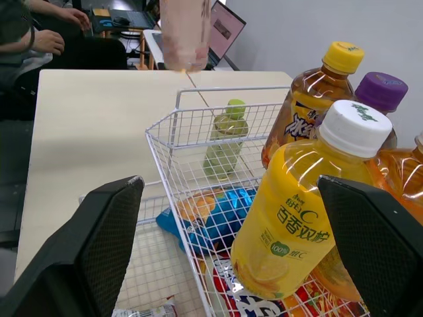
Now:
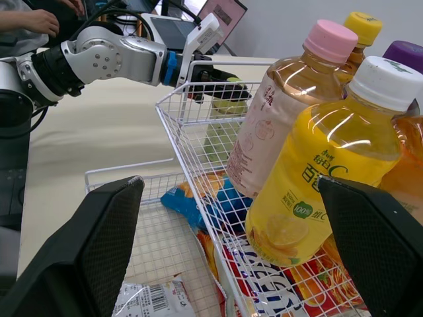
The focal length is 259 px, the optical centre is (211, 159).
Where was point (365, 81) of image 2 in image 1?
[332, 128]
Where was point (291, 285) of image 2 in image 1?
[281, 312]
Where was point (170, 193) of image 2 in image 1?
[165, 214]
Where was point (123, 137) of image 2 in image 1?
[120, 157]
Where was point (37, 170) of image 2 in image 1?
[35, 192]
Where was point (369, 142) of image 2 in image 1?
hidden
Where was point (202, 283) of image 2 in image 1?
[194, 307]
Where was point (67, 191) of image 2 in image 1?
[64, 213]
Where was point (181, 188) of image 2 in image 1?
hidden
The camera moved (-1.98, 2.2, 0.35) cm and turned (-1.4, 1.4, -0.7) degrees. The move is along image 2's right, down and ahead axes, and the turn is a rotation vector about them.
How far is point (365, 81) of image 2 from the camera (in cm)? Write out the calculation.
In image 1: (332, 128)
Lens distortion: small
Corrected for the turn = (332, 128) rotated by (1.4, -1.4, 0.7) degrees = (325, 123)
Parallax in y = 123 − 81 = 42 px
Pixels from centre = 123 − 159 = -36 px
Depth = (focal length × move down − pixels from centre × move ahead) ÷ parallax = (259 × 2.2 − (-36) × 0.35) ÷ 42 = (569.8 − (-12.6)) ÷ 42 = 582.4 ÷ 42 = 13.9 cm
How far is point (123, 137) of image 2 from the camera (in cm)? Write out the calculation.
In image 1: (120, 157)
Lens distortion: small
Corrected for the turn = (120, 157) rotated by (1.4, -1.4, 0.7) degrees = (113, 149)
Parallax in y = 149 − 137 = 12 px
Pixels from centre = 149 − 159 = -10 px
Depth = (focal length × move down − pixels from centre × move ahead) ÷ parallax = (259 × 2.2 − (-10) × 0.35) ÷ 12 = (569.8 − (-3.5)) ÷ 12 = 573.3 ÷ 12 = 47.8 cm
